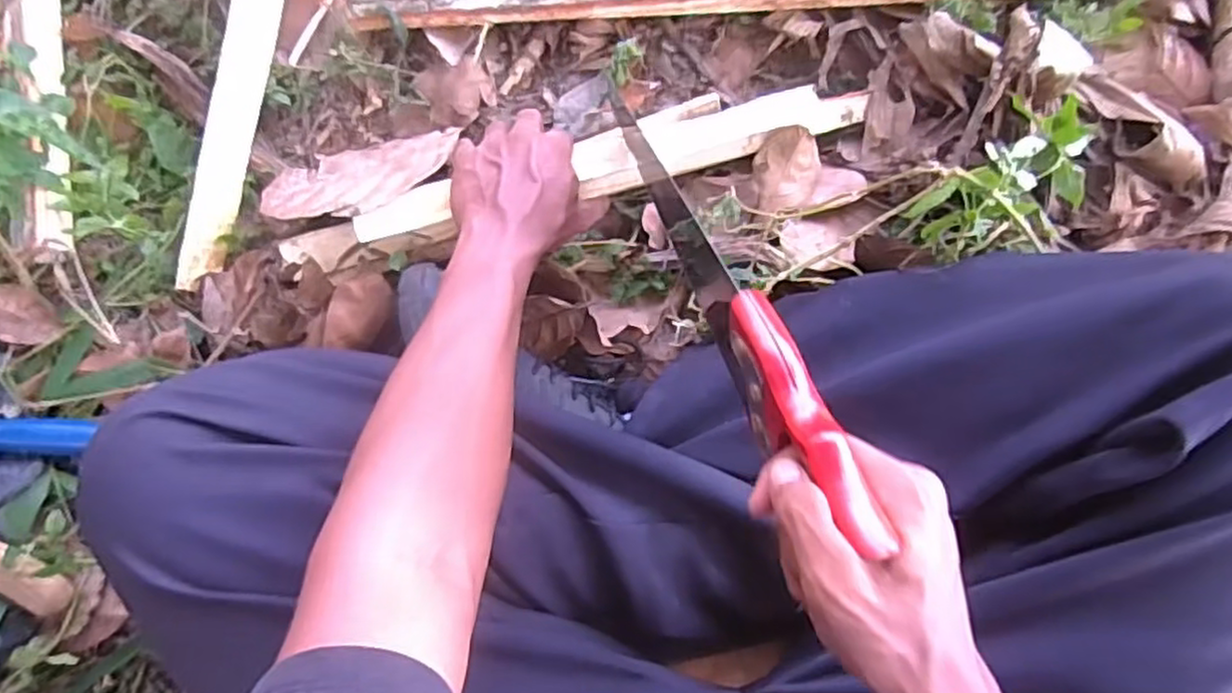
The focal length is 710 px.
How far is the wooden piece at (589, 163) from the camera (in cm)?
54.8
